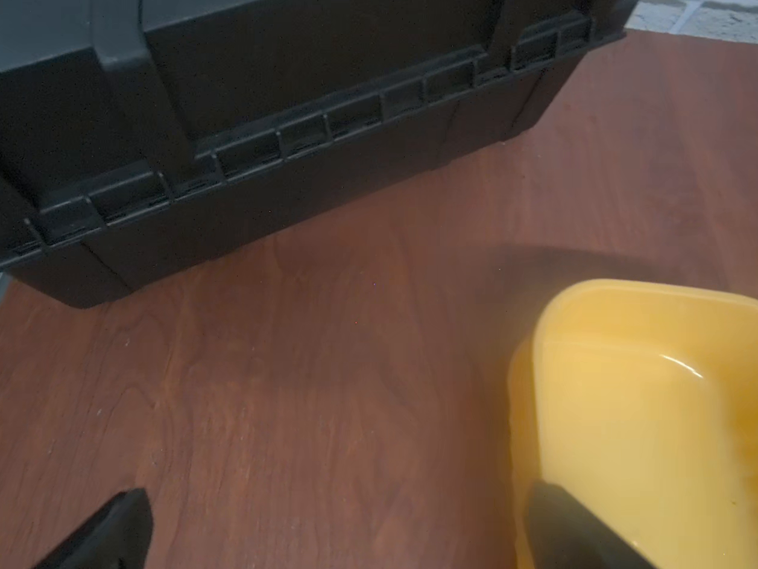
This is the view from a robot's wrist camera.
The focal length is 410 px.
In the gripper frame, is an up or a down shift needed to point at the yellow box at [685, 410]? down
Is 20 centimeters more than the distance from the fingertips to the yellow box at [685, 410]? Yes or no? no
